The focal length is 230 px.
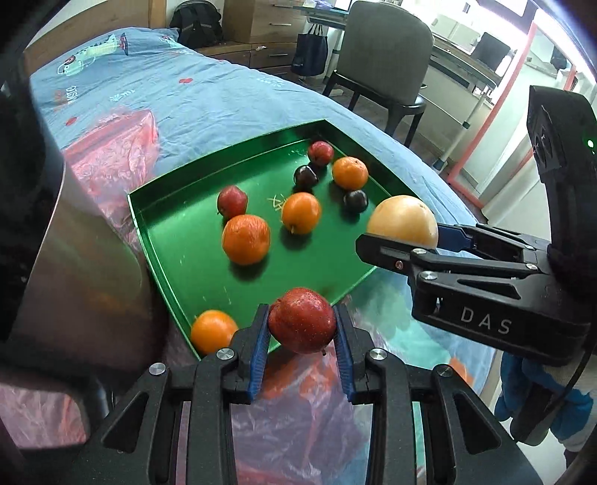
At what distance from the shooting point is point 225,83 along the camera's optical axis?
1.373ft

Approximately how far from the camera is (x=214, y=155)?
24.5 centimetres

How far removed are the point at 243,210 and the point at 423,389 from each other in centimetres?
21.2

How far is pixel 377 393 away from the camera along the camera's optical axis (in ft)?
0.210

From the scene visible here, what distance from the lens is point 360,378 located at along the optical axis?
69mm

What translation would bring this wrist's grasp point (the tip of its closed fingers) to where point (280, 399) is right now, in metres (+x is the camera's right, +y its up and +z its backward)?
(-0.015, -0.078, -0.018)

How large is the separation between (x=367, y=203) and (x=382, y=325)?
5.42 inches

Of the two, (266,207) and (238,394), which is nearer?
(238,394)

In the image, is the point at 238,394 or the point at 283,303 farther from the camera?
the point at 283,303

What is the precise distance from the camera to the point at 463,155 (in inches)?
42.64

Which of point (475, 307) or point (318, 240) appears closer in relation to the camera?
point (475, 307)

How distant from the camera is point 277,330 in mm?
99

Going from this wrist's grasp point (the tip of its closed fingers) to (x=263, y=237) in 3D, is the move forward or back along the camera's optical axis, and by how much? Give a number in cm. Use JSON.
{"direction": "forward", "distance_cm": 6.4}

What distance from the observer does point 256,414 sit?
14.0cm

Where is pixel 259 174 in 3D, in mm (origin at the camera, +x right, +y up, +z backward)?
(-50, 97, -273)

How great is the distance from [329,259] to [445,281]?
0.162m

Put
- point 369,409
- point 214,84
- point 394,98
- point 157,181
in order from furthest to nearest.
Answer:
1. point 394,98
2. point 214,84
3. point 157,181
4. point 369,409

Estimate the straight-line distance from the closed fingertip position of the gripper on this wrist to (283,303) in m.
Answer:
0.033

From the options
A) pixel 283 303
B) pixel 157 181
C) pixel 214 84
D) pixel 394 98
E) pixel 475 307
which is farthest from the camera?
pixel 394 98

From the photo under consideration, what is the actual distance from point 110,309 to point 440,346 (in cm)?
29.3

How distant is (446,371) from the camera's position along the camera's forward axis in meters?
0.062

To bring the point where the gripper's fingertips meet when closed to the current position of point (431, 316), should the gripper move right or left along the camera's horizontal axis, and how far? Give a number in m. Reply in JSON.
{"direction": "right", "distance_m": 0.050}

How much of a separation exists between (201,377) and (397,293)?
0.208 metres

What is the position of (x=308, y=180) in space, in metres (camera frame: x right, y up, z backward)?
(0.010, 0.082, -0.255)

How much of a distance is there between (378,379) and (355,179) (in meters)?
0.235

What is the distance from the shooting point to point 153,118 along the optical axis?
305 mm

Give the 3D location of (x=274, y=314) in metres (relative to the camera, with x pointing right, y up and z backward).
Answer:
(-0.012, -0.029, -0.102)
